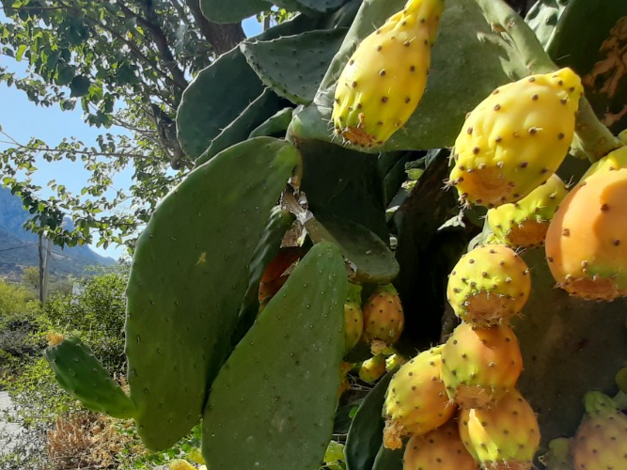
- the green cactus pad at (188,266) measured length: 0.290 metres.
